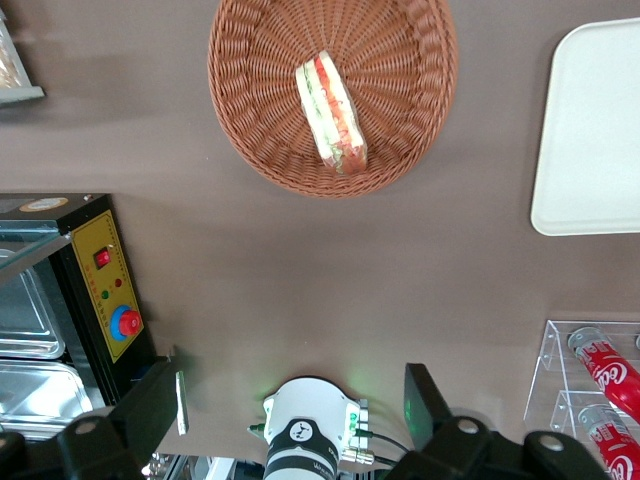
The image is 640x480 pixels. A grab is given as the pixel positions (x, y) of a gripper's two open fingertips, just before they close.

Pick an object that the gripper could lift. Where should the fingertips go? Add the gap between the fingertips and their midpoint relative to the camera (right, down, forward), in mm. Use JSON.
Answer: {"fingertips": [[310, 149], [365, 116]], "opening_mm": 71, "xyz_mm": [16, -124, 431]}

